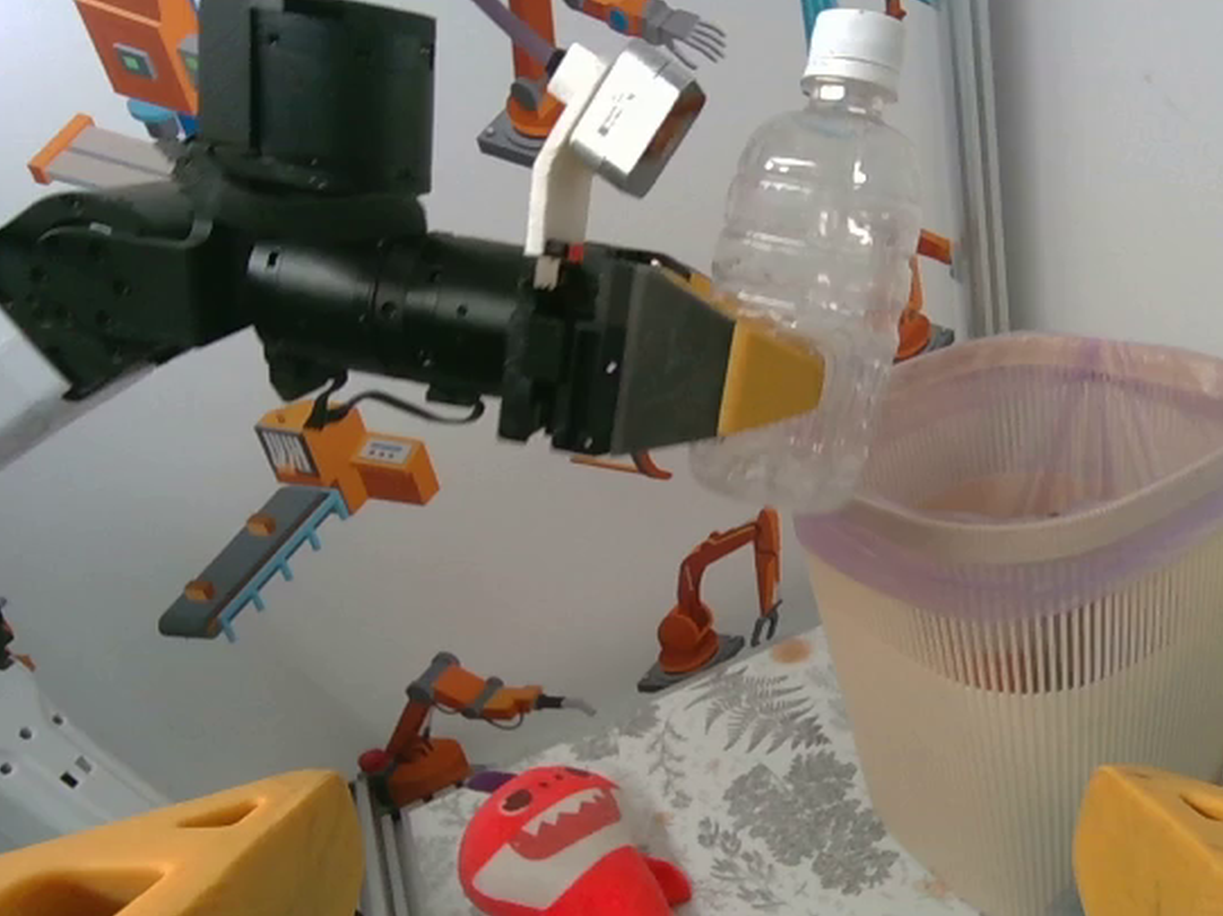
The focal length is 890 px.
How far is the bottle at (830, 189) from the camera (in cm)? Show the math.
Physical span ≈ 17.2 cm
Opposite edges: (760, 503), (870, 13)
Span in pixels = √((870 - 760)² + (503 - 13)²) = 502 px
Depth = focal length × physical span / span in pixels = 890 × 17.2 / 502 = 30.5 cm
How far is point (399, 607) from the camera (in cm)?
78.6
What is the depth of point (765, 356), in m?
0.278
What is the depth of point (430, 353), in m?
0.307
